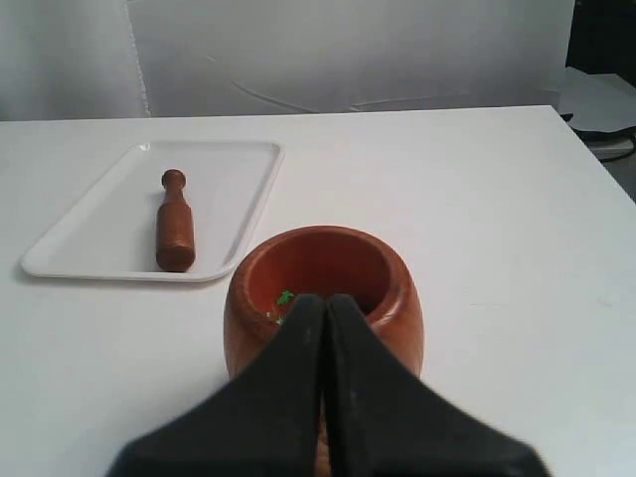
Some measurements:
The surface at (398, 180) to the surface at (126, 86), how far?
Around 48.5 centimeters.

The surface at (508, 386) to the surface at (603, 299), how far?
Around 12.0 centimeters.

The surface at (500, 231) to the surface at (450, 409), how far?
Around 41.3 centimeters.

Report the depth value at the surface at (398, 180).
53.9 centimeters from the camera.

